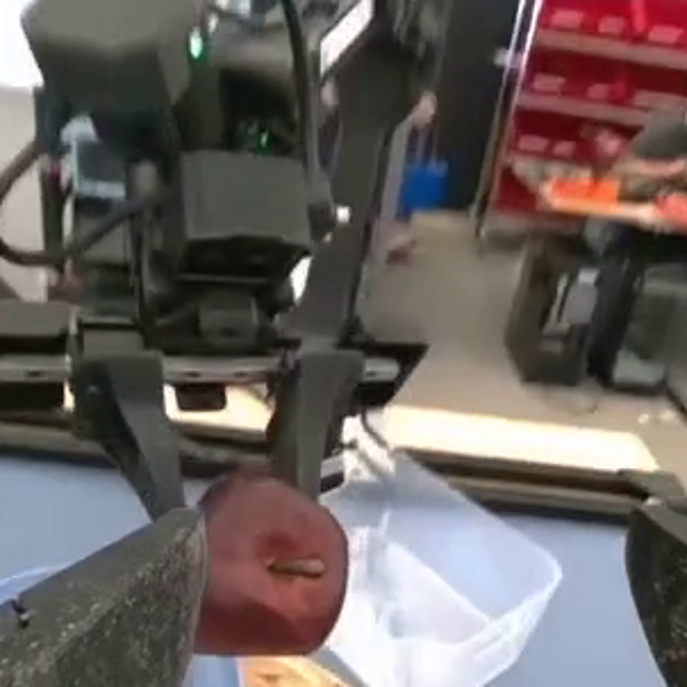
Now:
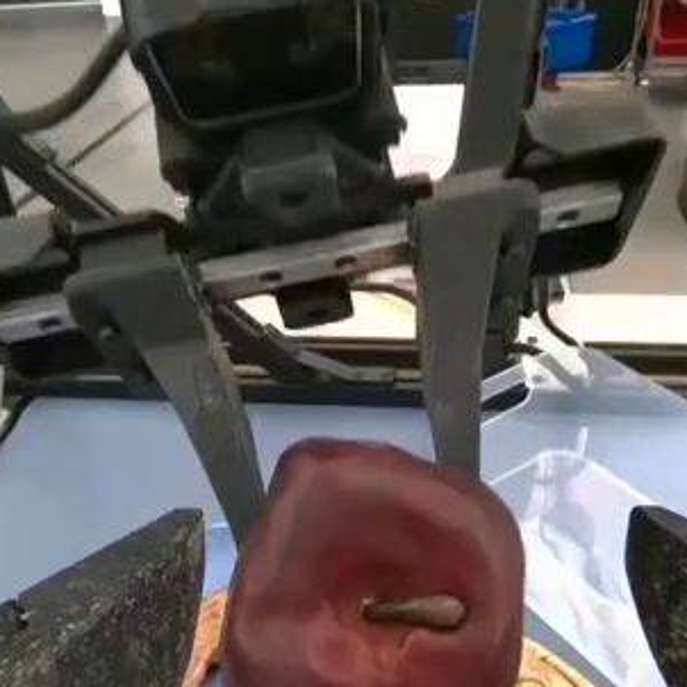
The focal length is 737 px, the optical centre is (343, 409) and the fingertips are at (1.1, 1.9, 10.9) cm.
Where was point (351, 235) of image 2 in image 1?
[243, 359]
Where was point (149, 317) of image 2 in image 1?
[132, 384]
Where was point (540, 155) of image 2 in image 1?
[361, 337]
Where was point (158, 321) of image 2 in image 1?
[137, 388]
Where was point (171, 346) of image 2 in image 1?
[142, 405]
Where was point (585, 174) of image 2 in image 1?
[383, 352]
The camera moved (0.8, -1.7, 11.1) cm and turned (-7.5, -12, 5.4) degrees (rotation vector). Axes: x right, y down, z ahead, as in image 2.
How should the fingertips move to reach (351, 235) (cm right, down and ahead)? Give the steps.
Match in image 1: (243, 359)
Lens distortion: too large to triangulate
Depth: about 19.1 cm
Right of the camera = (x - centre x) * depth / focal length = (351 - 343) * 19.1 / 737 = 0.2 cm
Down from the camera = (y - centre y) * depth / focal length = (235 - 409) * 19.1 / 737 = -4.5 cm
From the fingertips = (right, down, depth) - fingertips = (0.2, -4.5, 19.1) - (1.1, 1.9, 10.9) = (-0.9, -6.4, 8.2) cm
Would closing now pinch that exact spot? no
